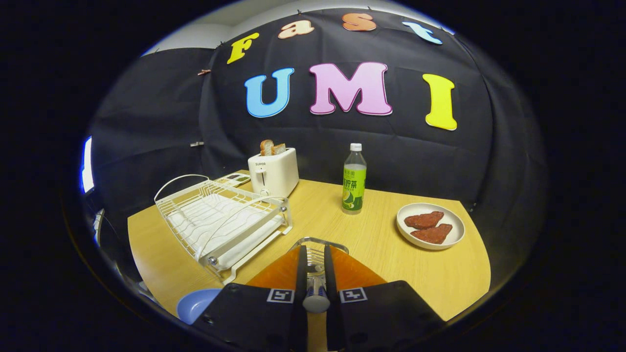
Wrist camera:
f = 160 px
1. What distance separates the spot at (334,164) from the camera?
27.8 inches.
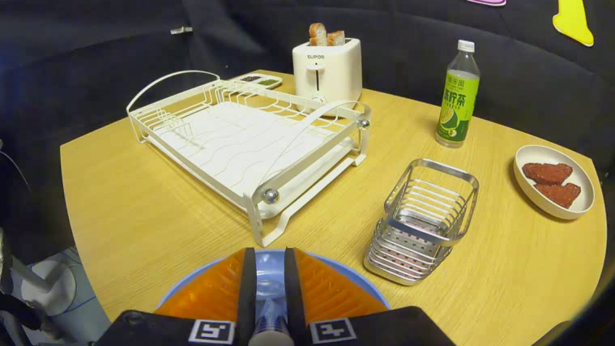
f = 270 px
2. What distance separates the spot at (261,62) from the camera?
37.0 inches.
